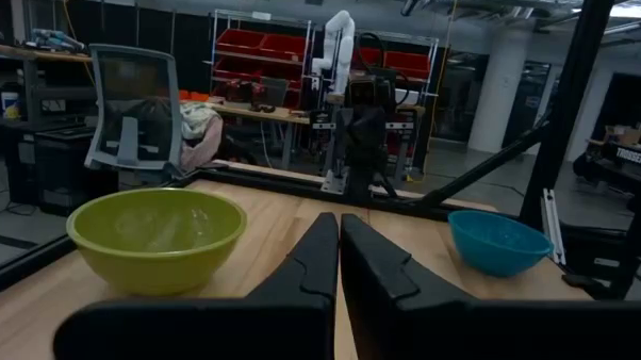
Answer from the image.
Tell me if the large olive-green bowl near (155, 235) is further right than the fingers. No
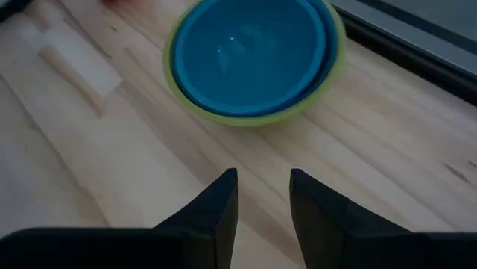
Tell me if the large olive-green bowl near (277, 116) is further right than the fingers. Yes
